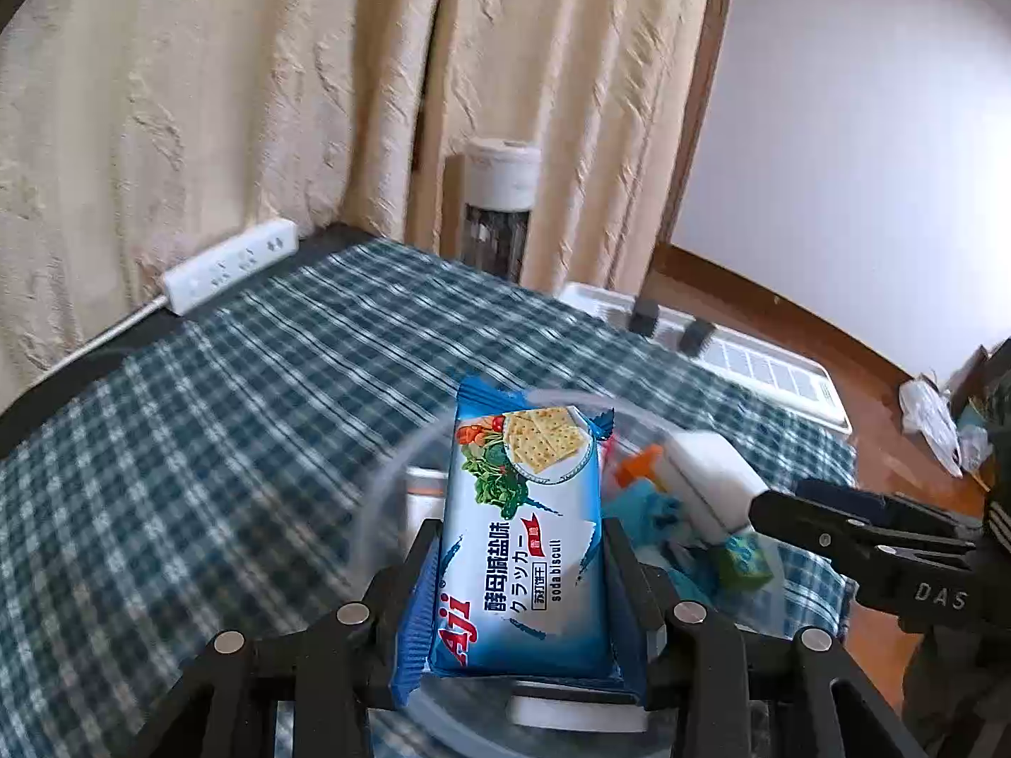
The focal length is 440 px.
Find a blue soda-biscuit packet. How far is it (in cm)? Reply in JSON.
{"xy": [520, 597], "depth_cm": 10.1}
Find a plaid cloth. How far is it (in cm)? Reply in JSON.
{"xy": [186, 501], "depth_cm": 21.5}
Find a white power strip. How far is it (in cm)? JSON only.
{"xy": [229, 263], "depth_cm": 39.4}
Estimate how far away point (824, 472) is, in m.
0.309
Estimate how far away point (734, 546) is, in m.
0.207
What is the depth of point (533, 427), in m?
0.133
